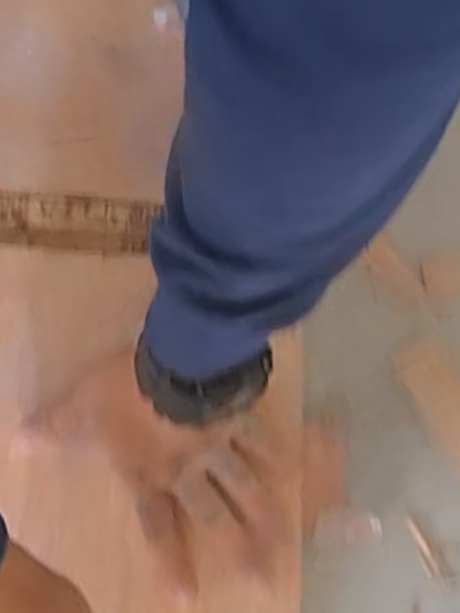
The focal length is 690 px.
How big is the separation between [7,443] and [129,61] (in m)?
0.30

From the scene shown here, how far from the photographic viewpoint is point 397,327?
1.641 ft

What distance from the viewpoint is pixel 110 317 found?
0.47m

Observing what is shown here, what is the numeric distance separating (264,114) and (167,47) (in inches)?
13.68

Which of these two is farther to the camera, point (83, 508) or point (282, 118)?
point (83, 508)

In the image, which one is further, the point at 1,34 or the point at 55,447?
the point at 1,34

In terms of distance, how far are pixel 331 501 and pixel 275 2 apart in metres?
0.35

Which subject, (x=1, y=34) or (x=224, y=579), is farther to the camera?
(x=1, y=34)

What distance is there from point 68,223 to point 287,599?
0.946 feet

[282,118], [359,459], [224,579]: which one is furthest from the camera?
[359,459]

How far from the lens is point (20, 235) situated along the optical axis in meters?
0.49

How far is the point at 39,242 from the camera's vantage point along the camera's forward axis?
1.603ft

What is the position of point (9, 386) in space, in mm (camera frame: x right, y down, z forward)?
(-143, 50, 451)

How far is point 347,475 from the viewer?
469mm

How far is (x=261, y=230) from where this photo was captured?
0.815ft

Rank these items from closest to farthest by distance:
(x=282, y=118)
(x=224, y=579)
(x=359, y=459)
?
1. (x=282, y=118)
2. (x=224, y=579)
3. (x=359, y=459)

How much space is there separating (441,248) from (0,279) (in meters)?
0.32

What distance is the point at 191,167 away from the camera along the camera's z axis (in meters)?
0.25

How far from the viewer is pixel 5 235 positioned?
0.49 meters

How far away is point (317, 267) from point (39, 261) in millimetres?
271

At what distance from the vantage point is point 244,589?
1.405ft

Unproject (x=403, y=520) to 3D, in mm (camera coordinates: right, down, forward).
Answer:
(114, 140, 465)

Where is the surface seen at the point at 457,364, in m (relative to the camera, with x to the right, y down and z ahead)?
(0.162, 0.040, 0.494)
